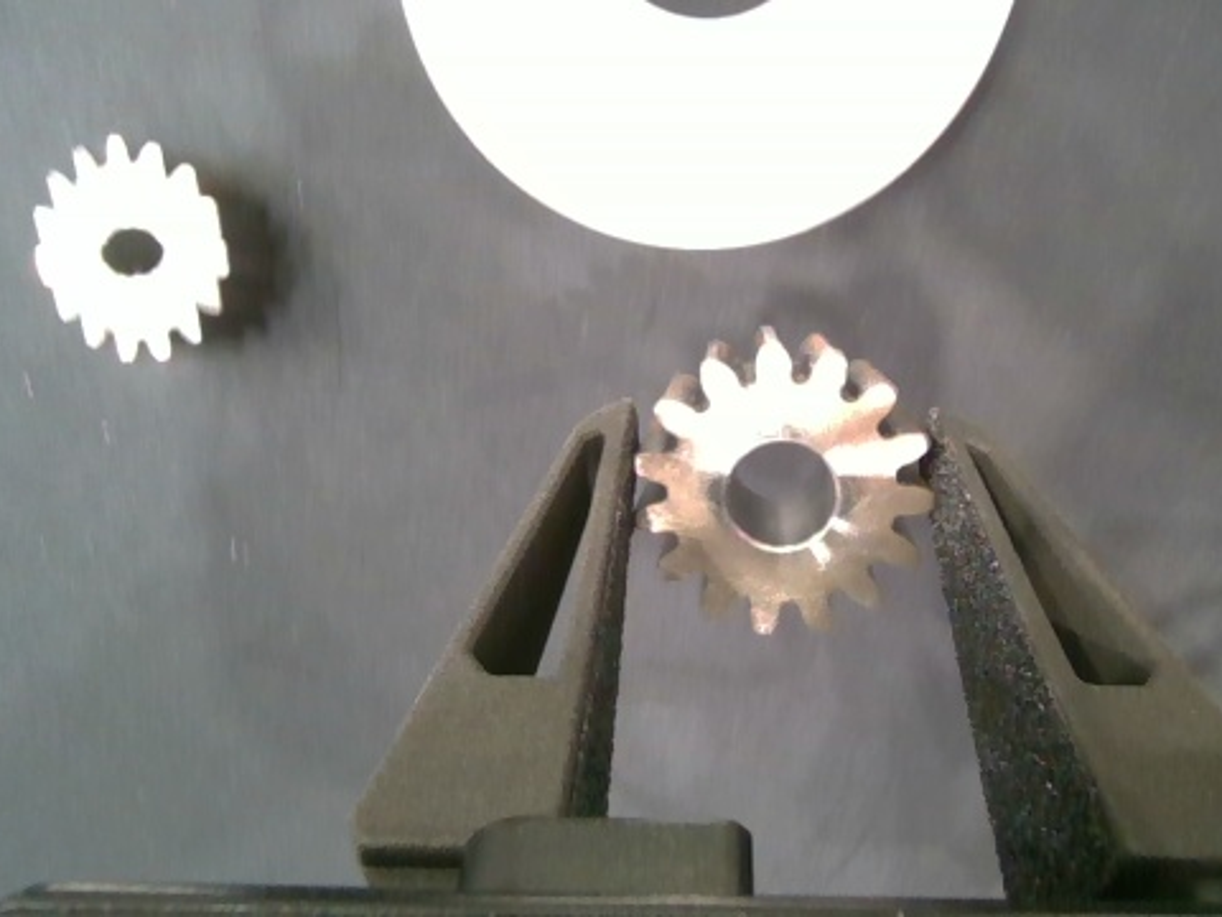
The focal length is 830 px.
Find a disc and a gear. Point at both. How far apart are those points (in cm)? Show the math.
Disc: at (701, 131), depth ≈ 18.0 cm
Gear: at (131, 238), depth ≈ 17.5 cm
Offset across the image ≈ 12.4 cm
Depth offset = 18.0 - 17.5 = 0.5 cm
Distance = √(offset across the image² + depth offset²) = √(12.4² + 0.5²) = 12.4 cm
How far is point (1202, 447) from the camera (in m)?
0.196
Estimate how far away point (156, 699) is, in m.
0.213
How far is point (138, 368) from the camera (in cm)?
20.0
